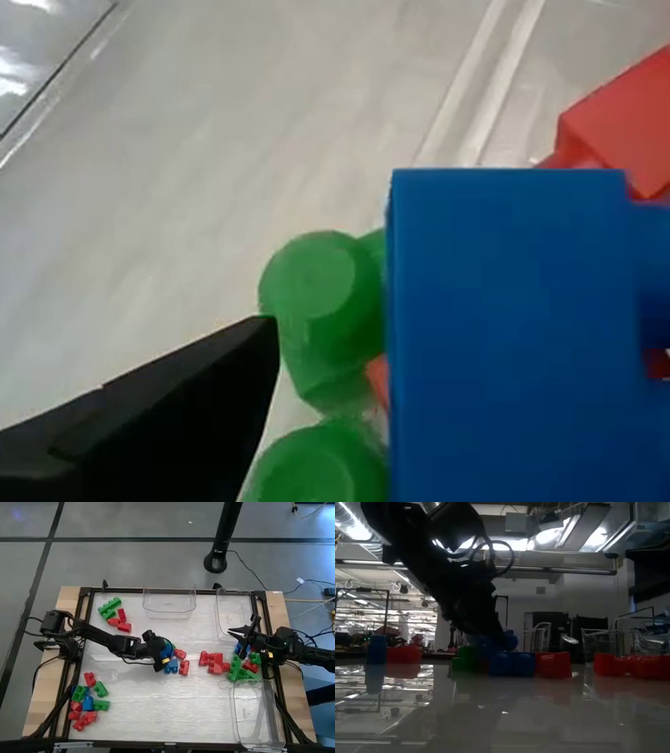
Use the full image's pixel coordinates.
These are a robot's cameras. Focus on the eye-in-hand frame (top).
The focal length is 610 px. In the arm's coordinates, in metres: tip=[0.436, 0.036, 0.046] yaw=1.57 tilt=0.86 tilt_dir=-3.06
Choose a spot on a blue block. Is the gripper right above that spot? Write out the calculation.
Blue block: at (545, 349)
Going straight down, the gripper lands at: (483, 348)
Offset right in the image: about 0.009 m
Offset up in the image: about -0.007 m
Image right, in the arm's axes = (cos(yaw), sin(yaw)) = (cos(1.57), sin(1.57)) = (0.001, 1.000)
Image up, in the arm's axes = (-sin(yaw), cos(yaw)) = (-1.000, 0.001)
Move = offset right * image right + offset up * image up = 0.009 * (0.001, 1.000) + (-0.007) * (-1.000, 0.001) = (0.007, 0.009) m
New position = tip + move = (0.436, 0.036) + (0.007, 0.009) = (0.443, 0.045) m
Length of the move = sqrt(0.007^2 + 0.009^2) = 0.011 m
Lined up (within 0.02 m)? 0.011 < 0.02, so yes
